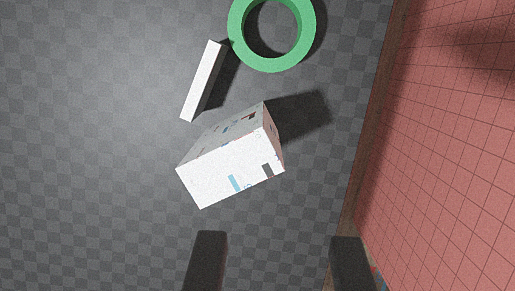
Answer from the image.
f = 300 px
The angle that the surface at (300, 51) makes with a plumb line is 90 deg.
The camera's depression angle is 73 deg.
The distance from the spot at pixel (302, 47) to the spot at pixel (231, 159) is 18.2cm.
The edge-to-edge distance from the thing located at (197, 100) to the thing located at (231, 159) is 2.6cm.
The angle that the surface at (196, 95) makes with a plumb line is 90 deg.
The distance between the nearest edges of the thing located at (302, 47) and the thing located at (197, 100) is 0.8cm.
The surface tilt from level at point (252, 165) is 0 deg.
